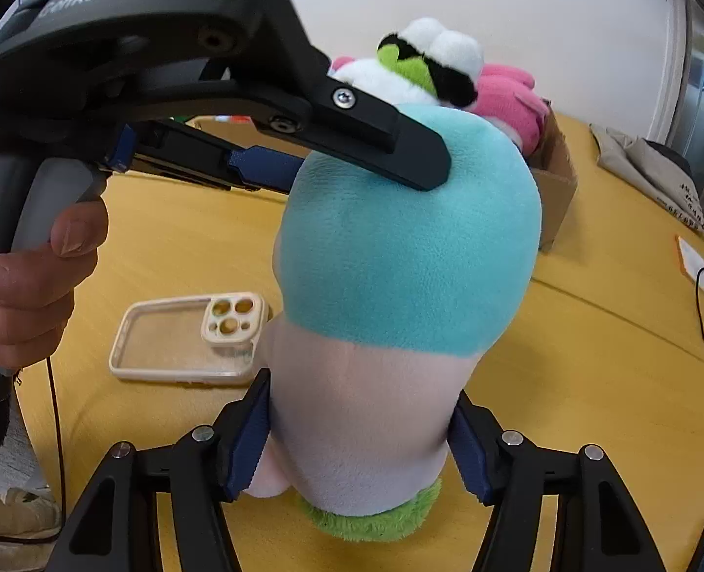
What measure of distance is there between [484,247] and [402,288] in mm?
27

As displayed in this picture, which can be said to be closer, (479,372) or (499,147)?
(499,147)

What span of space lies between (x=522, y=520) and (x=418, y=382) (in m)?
0.054

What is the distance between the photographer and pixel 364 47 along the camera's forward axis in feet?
2.492

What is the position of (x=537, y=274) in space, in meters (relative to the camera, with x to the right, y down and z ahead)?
(0.177, -0.013, 0.252)

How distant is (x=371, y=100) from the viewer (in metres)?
0.064

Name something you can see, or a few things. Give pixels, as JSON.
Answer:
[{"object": "clear phone case", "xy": [189, 340]}]

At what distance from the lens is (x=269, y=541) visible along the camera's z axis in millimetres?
130

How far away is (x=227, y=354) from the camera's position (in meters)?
0.219

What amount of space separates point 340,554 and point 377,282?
160 mm

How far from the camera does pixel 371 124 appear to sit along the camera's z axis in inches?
2.51

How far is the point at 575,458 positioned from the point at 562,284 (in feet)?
0.754

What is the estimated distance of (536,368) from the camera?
19.2 centimetres

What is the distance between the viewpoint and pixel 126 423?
17.8 centimetres

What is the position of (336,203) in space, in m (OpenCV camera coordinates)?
(-0.005, -0.024, 0.088)

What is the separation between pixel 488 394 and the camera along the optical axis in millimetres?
185

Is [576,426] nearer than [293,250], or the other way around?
[293,250]

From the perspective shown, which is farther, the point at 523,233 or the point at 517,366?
the point at 517,366
